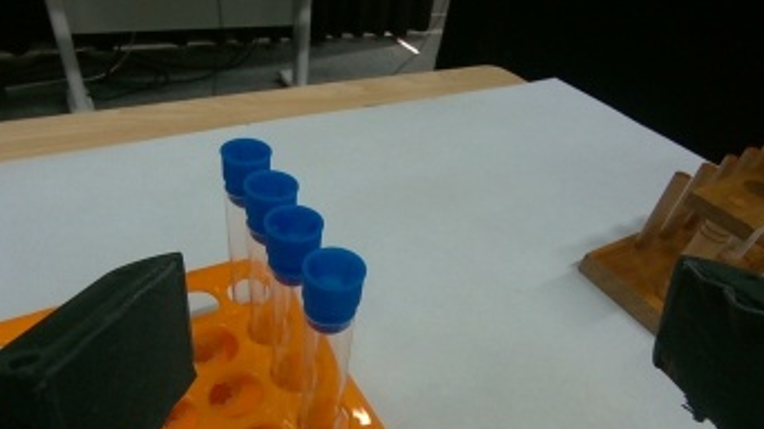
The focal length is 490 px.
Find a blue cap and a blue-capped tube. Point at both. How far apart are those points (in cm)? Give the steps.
Blue cap: at (333, 267), depth ≈ 12.8 cm
Blue-capped tube: at (244, 153), depth ≈ 15.9 cm
Gap in the image plane ≈ 4.9 cm
Depth gap = 15.9 − 12.8 = 3.1 cm
Distance = √(gap in the image plane² + depth gap²) = √(4.9² + 3.1²) = 5.8 cm
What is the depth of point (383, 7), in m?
2.355
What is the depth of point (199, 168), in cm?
34.7
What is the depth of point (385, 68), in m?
2.200
